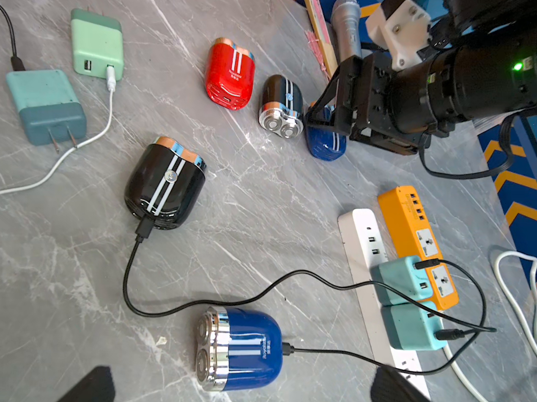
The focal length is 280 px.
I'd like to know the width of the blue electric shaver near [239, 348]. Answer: 69 mm
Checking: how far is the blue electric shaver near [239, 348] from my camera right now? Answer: 212 mm
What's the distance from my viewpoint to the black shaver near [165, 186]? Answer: 227 mm
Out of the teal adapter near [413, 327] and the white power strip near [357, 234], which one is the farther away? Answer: the white power strip
